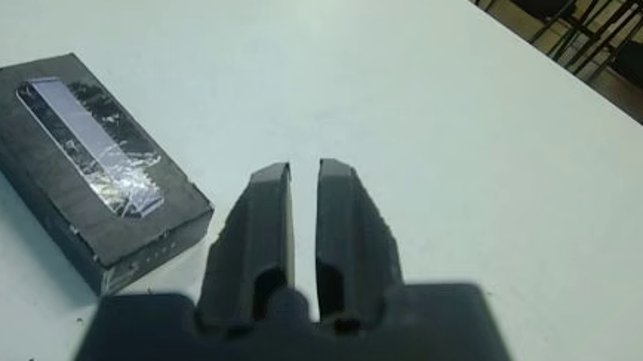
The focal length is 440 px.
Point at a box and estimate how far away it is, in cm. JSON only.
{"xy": [120, 209], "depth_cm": 17.7}
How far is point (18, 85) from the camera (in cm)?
19.7
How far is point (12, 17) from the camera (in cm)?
26.6
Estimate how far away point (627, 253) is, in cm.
34.2
